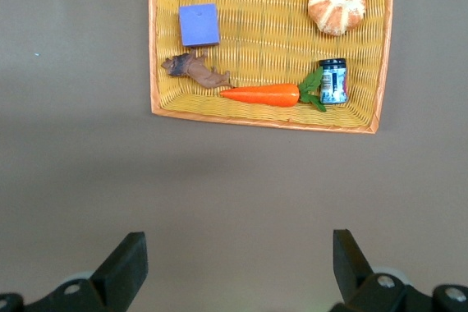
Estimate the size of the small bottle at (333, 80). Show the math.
True size ≈ 7.7 cm
Edges: (333, 59), (334, 103)
Apparent size = √((334 - 333)² + (103 - 59)²) = 44 px
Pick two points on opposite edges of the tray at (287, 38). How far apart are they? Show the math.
True size ≈ 39.5 cm
Edges: (149, 25), (389, 48)
Apparent size = √((389 - 149)² + (48 - 25)²) = 241 px
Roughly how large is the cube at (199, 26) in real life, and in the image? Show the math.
True size ≈ 6.3 cm
Edges: (197, 5), (201, 45)
Apparent size = √((201 - 197)² + (45 - 5)²) = 40 px
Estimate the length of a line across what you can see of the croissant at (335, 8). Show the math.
True size ≈ 9.6 cm
Edges: (308, 2), (363, 16)
Apparent size = √((363 - 308)² + (16 - 2)²) = 57 px
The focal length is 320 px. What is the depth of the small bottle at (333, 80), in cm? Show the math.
Distance = focal length · true size / apparent size = 320 · 7.7 / 44 = 56.0 cm
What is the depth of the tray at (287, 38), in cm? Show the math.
Distance = focal length · true size / apparent size = 320 · 39.5 / 241 = 52.4 cm
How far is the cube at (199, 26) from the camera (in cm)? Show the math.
Distance = focal length · true size / apparent size = 320 · 6.3 / 40 = 50.4 cm
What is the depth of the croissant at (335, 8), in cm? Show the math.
Distance = focal length · true size / apparent size = 320 · 9.6 / 57 = 53.9 cm
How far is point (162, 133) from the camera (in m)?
0.608
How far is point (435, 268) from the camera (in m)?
0.665
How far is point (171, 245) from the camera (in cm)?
64.3
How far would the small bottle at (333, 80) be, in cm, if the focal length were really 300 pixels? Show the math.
Distance = focal length · true size / apparent size = 300 · 7.7 / 44 = 52.5 cm
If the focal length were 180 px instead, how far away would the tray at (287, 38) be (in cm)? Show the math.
Distance = focal length · true size / apparent size = 180 · 39.5 / 241 = 29.5 cm
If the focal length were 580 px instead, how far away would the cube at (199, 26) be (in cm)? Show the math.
Distance = focal length · true size / apparent size = 580 · 6.3 / 40 = 91.3 cm
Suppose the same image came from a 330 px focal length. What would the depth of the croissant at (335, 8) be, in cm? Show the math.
Distance = focal length · true size / apparent size = 330 · 9.6 / 57 = 55.6 cm
